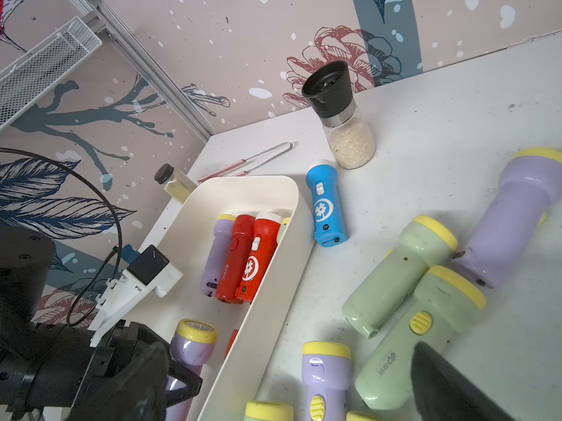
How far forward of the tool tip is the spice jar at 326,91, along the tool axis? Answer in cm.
25.6 cm
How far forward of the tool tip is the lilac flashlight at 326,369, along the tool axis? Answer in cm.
7.0 cm
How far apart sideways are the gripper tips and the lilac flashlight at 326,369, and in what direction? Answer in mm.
30 mm right
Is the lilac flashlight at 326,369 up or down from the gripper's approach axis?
down
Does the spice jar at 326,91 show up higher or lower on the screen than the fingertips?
higher
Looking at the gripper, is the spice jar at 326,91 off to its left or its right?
right
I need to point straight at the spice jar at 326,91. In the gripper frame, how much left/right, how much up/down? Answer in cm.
4.1 cm right, 8.1 cm up
